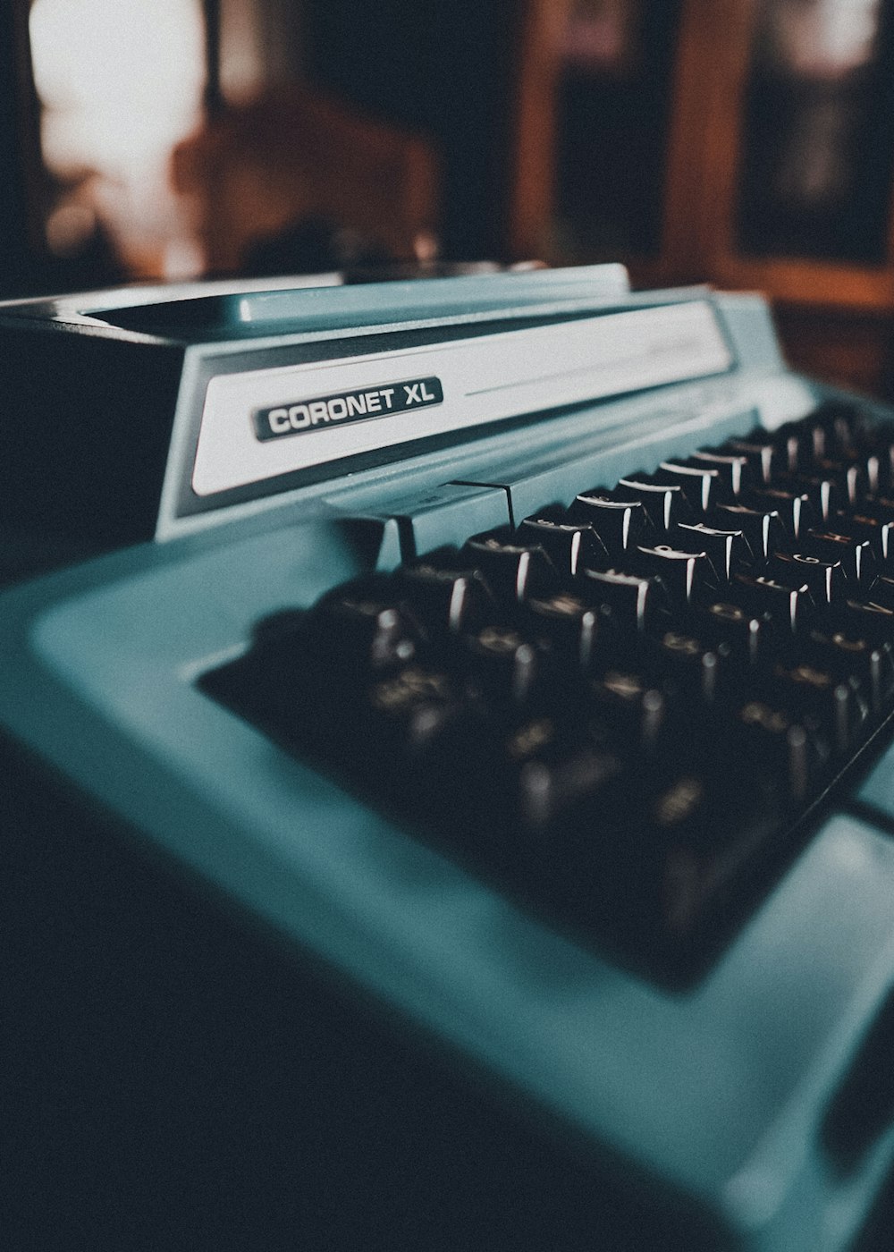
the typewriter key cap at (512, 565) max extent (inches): 0.6
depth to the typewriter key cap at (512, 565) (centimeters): 20.9
